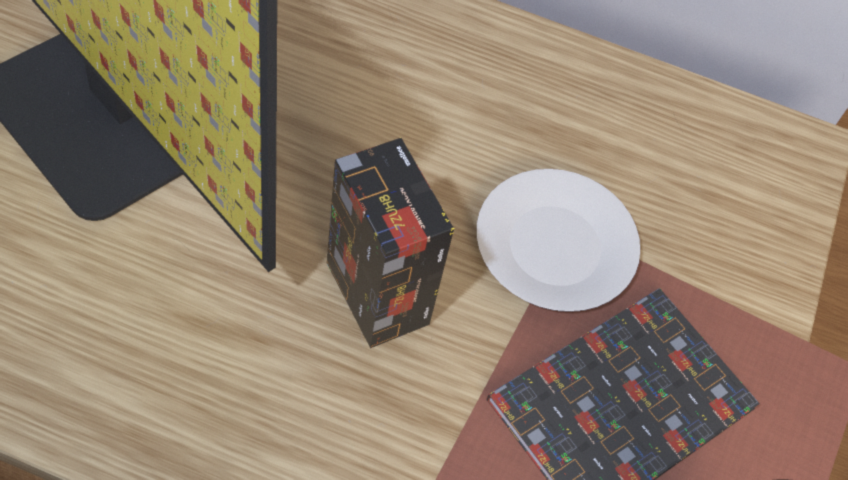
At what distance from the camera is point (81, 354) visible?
3.370 feet

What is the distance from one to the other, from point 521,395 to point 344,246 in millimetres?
211

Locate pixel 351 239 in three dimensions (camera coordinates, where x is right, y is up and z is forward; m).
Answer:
(-0.063, 0.000, 0.994)

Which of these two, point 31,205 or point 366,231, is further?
point 31,205

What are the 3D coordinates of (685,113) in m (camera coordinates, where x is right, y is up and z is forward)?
(0.288, 0.139, 1.254)

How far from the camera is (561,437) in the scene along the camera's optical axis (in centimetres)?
102.3

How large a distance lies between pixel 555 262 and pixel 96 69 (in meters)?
0.48

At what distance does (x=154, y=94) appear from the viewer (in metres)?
0.98

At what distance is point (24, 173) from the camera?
1.12 metres

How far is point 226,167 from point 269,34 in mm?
220

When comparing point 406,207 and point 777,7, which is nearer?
point 406,207

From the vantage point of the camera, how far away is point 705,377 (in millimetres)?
1071

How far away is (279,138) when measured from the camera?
3.855 feet

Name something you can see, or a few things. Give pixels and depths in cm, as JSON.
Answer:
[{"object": "plate", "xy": [558, 239], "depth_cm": 114.4}, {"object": "book", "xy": [623, 398], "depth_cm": 105.0}]

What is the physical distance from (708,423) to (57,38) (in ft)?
2.51

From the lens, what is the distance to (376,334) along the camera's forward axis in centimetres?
104.1

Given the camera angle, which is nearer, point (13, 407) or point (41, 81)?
point (13, 407)

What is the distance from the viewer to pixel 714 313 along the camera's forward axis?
1.12 meters
